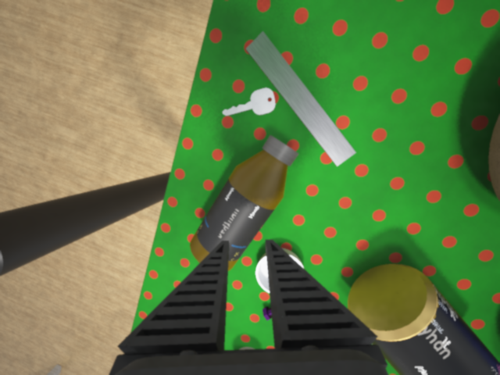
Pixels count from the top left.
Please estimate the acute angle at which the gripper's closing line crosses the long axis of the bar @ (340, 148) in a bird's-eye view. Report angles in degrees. 51°
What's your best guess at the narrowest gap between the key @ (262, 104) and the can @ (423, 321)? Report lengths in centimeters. 19.0 cm
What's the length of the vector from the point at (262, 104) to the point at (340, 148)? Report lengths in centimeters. 8.6 cm
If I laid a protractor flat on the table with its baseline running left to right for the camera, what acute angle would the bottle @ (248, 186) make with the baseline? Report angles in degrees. 58°
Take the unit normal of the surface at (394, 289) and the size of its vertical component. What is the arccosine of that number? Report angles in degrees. 90°
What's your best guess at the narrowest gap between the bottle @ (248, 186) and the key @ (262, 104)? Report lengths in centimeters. 2.8 cm
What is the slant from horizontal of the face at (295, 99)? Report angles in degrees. 0°
